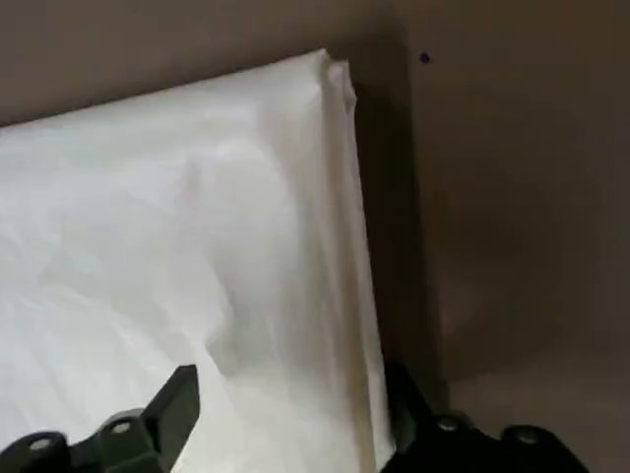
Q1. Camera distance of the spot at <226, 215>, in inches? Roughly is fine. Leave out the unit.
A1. 5

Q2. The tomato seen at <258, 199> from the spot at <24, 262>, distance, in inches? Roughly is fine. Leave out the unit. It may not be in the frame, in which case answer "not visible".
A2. not visible

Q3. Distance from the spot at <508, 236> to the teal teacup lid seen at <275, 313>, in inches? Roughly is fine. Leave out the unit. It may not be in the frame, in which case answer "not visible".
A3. not visible

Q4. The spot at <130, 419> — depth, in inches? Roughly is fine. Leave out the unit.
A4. 4

